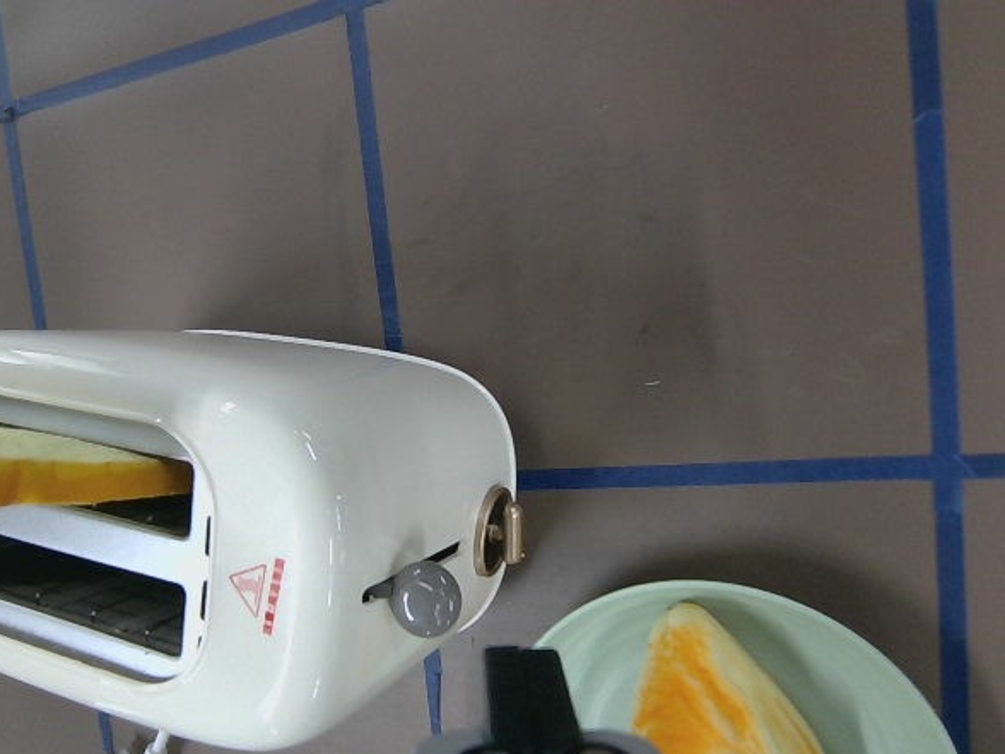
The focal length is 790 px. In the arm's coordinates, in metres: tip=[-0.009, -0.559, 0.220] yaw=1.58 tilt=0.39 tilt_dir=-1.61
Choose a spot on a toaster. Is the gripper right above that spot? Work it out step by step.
Toaster: pixel (236, 611)
Where the gripper would land: (669, 504)
Offset right in the picture ≈ -0.110 m
Offset up in the picture ≈ -0.008 m
Picture right, in the arm's axes = (cos(yaw), sin(yaw)) = (cos(1.58), sin(1.58)) = (-0.009, 1.000)
Picture up, in the arm's axes = (-sin(yaw), cos(yaw)) = (-1.000, -0.009)
Move = offset right * picture right + offset up * picture up = -0.110 * (-0.009, 1.000) + (-0.008) * (-1.000, -0.009) = (0.009, -0.110) m
Goal = tip + move = (-0.009, -0.559) + (0.009, -0.110) = (0.000, -0.669) m
Length of the move = sqrt(0.009^2 + (-0.110)^2) = 0.110 m
Lined up (within 0.02 m)? 0.110 >= 0.02, so no
